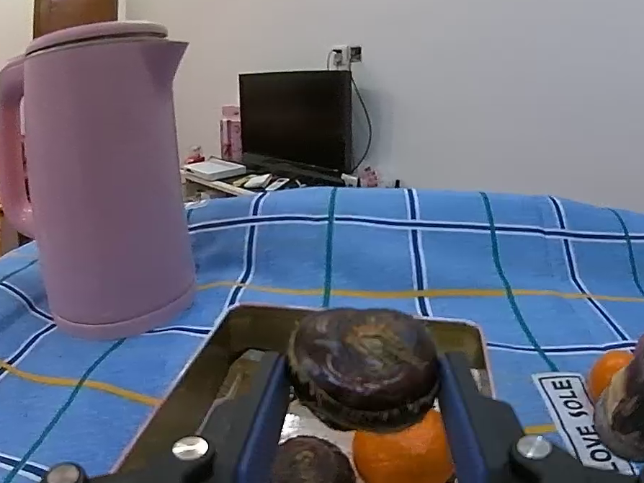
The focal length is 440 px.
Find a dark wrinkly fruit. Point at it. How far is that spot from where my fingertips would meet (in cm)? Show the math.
Where the fingertips would meet: at (362, 368), depth ≈ 13.1 cm
Dark wrinkly fruit: at (365, 370), depth ≈ 10.6 cm
Ahead = object depth - fingertip depth = 10.6 - 13.1 = -2.5 cm
Right of the fingertips ≈ 0.1 cm
Down from the fingertips ≈ -0.6 cm
Distance = sqrt(ahead^2 + right^2 + down^2) = sqrt((-2.5)^2 + 0.1^2 + (-0.6)^2) = 2.6 cm
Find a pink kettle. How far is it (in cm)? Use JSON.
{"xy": [101, 197], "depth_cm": 26.6}
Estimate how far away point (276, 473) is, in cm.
16.8
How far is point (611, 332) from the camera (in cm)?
30.9
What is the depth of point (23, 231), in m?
0.310
